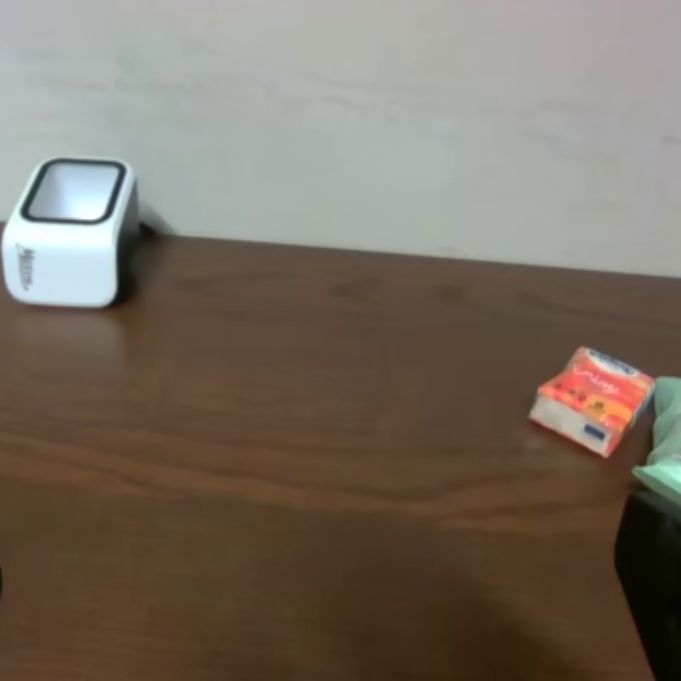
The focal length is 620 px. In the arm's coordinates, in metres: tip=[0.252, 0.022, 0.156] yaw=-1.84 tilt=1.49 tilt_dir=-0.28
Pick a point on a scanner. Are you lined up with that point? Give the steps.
Scanner: pixel (70, 233)
Where the gripper would land, going straight down: below the picture
Offset right in the picture ≈ -0.158 m
Offset up in the picture ≈ 0.363 m
Picture right, in the arm's axes = (cos(yaw), sin(yaw)) = (cos(-1.84), sin(-1.84)) = (-0.266, -0.964)
Picture up, in the arm's axes = (-sin(yaw), cos(yaw)) = (0.964, -0.266)
Move = offset right × picture right + offset up × picture up = -0.158 × (-0.266, -0.964) + 0.363 × (0.964, -0.266) = (0.392, 0.056) m
New position = tip + move = (0.252, 0.022) + (0.392, 0.056) = (0.644, 0.078) m
Length of the move = √(0.392² + 0.056²) = 0.396 m
Lined up (within 0.02 m)? 0.396 ≥ 0.02, so no
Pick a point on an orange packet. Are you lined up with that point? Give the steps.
Orange packet: pixel (596, 398)
Where the gripper would land, going straight down: below the picture
Offset right in the picture ≈ 0.197 m
Offset up in the picture ≈ 0.249 m
Picture right, in the arm's axes = (cos(yaw), sin(yaw)) = (cos(-1.84), sin(-1.84)) = (-0.266, -0.964)
Picture up, in the arm's axes = (-sin(yaw), cos(yaw)) = (0.964, -0.266)
Move = offset right × picture right + offset up × picture up = 0.197 × (-0.266, -0.964) + 0.249 × (0.964, -0.266) = (0.188, -0.256) m
New position = tip + move = (0.252, 0.022) + (0.188, -0.256) = (0.440, -0.234) m
Length of the move = √(0.188² + (-0.256)²) = 0.318 m
Lined up (within 0.02 m)? 0.318 ≥ 0.02, so no
